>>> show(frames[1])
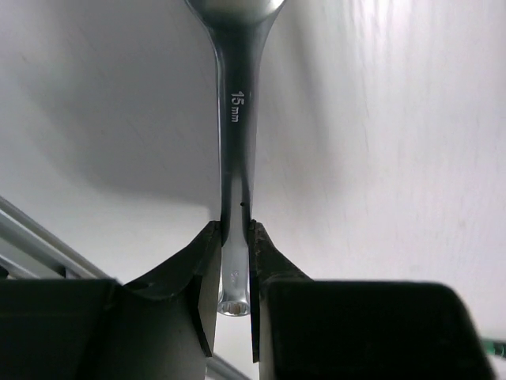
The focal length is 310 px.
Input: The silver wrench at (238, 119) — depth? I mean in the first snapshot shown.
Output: 0.107 m
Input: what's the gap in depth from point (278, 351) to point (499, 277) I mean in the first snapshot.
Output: 0.194 m
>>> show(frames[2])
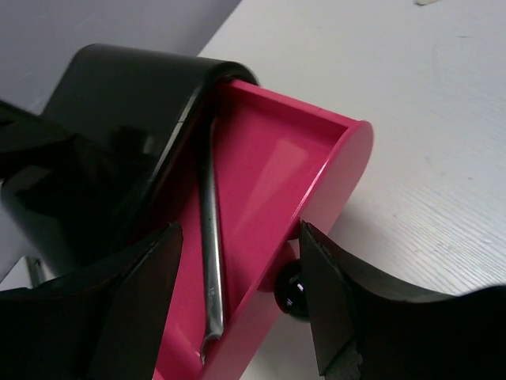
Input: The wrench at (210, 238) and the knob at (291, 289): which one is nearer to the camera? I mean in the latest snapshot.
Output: the knob
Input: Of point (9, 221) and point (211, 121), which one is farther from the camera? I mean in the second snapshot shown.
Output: point (9, 221)
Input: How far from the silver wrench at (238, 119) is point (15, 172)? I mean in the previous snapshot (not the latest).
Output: 0.114 m
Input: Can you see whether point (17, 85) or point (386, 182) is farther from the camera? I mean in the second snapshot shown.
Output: point (17, 85)
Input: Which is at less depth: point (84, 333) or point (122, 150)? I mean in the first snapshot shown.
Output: point (84, 333)
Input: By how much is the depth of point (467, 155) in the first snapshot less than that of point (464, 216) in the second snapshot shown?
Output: 0.113 m
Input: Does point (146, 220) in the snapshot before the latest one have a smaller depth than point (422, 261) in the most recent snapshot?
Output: yes
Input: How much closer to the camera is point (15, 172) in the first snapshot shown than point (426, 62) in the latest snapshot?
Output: 0.163 m
